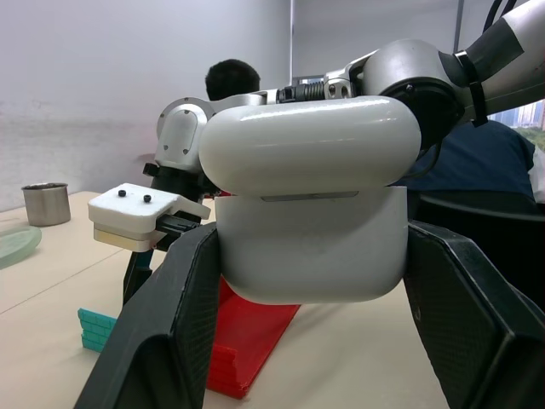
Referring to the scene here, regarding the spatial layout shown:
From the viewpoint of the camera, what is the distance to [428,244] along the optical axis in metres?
0.080

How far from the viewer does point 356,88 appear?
0.280 metres

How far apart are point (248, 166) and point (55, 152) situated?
1.001m

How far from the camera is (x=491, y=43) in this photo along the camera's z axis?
0.246 m

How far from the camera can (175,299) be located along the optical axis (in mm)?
62

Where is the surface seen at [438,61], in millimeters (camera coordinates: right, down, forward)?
(127, -109, 248)

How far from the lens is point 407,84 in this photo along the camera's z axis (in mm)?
238

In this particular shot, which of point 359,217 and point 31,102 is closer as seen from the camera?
point 359,217

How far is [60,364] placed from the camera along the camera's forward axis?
0.270 meters

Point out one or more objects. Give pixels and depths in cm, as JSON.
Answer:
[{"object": "white case", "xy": [310, 205], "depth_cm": 8.6}]

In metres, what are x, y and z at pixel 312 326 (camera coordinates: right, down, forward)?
(0.041, 0.119, 0.326)

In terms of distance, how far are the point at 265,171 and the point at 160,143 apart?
0.230m

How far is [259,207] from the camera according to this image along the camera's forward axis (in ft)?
0.286

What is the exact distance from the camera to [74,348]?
289 mm

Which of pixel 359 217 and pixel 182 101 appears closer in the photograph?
pixel 359 217

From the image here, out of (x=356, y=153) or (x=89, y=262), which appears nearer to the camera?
(x=356, y=153)

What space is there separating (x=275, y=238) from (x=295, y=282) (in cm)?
1.3
